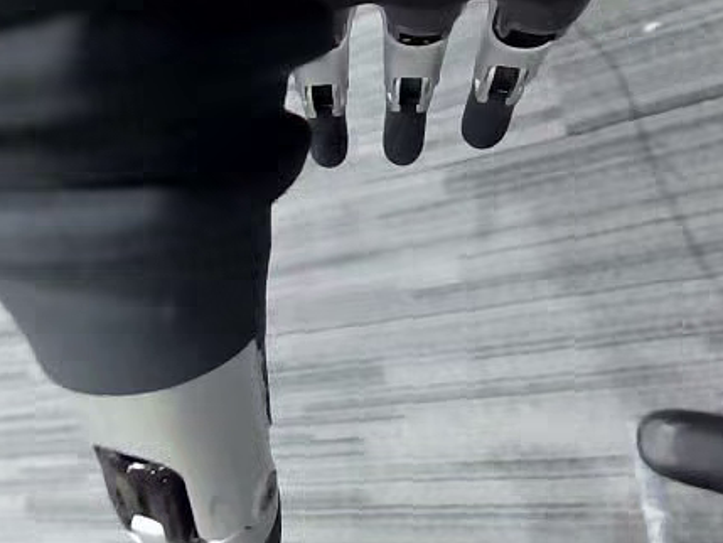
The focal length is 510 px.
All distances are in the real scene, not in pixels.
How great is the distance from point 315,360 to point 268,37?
662 mm

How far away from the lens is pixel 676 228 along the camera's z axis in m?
0.56

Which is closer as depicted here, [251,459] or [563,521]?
[251,459]

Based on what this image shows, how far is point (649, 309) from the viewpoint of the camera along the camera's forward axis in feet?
1.82

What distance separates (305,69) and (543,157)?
54.7 centimetres

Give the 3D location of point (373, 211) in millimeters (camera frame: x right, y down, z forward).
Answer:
(16, -83, 702)

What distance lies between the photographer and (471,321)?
0.62m

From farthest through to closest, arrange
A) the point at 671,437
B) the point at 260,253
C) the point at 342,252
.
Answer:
the point at 342,252, the point at 671,437, the point at 260,253

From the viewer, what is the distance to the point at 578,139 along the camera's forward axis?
614mm

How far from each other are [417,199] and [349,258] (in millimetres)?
121

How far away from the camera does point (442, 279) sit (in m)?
0.64

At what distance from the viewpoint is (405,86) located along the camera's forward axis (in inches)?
6.09

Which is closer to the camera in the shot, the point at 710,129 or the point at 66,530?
the point at 710,129

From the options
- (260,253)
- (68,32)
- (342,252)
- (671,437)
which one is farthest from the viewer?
(342,252)

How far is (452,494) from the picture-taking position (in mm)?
594

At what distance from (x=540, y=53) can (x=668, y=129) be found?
0.54m

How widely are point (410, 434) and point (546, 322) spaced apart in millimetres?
210

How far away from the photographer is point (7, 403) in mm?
915

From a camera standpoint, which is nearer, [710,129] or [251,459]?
[251,459]

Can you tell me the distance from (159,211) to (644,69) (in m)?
0.69

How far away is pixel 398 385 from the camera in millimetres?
641

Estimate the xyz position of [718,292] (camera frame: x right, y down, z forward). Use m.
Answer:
(0.366, 0.022, 0.533)

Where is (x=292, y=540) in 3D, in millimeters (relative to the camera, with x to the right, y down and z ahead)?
(-90, 349, 657)
